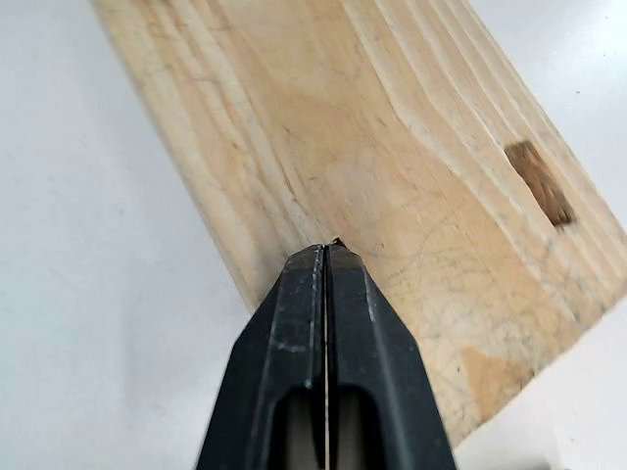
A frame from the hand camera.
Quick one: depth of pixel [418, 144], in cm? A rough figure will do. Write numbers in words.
Eleven centimetres.
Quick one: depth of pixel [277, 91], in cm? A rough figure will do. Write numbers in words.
Ten centimetres.
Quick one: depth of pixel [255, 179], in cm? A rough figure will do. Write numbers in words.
Ten centimetres.
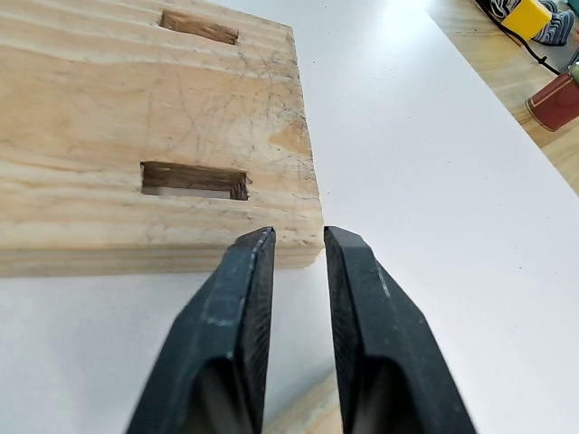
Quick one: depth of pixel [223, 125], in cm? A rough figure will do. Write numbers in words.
Twelve centimetres.
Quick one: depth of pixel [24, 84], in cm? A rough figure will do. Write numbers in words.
Ten centimetres.
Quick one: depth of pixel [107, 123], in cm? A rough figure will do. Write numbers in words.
Eleven centimetres.
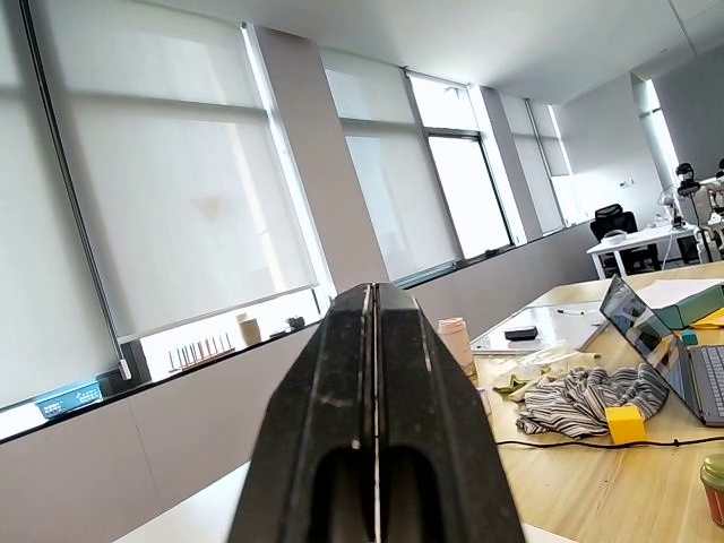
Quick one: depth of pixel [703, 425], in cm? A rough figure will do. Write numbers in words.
Fifty-five centimetres.
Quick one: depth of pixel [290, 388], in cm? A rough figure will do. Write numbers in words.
Six centimetres.
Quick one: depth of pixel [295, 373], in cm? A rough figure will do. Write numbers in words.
Six centimetres.
